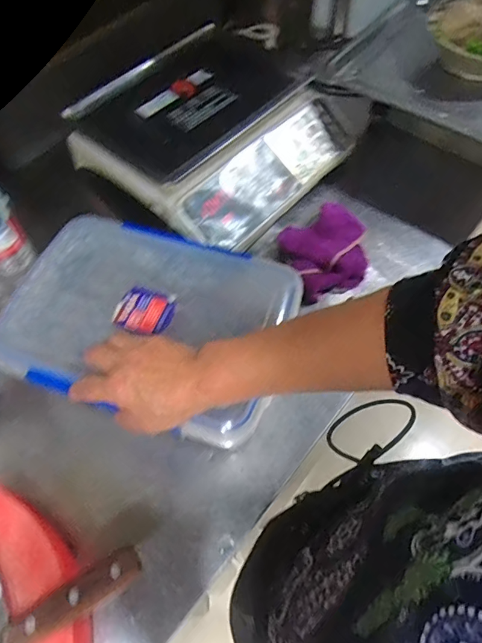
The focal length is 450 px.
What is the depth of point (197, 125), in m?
0.66
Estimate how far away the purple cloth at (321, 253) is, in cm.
65.9
